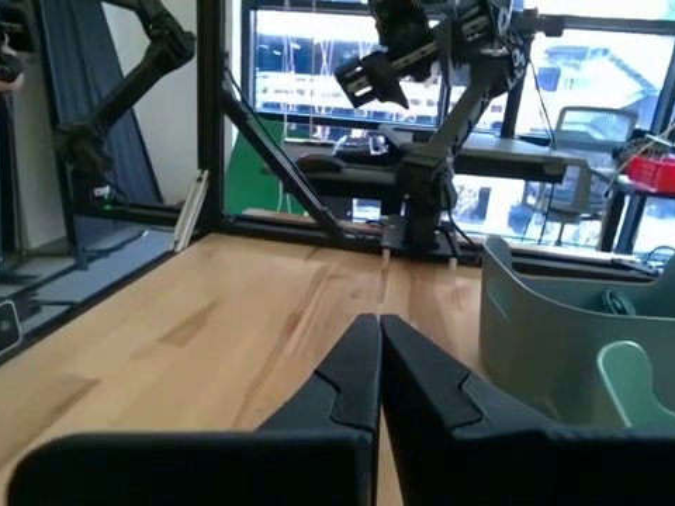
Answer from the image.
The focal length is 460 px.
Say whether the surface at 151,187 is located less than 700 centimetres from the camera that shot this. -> yes
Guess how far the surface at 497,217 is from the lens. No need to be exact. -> approximately 332 centimetres
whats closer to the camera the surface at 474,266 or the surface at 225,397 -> the surface at 225,397
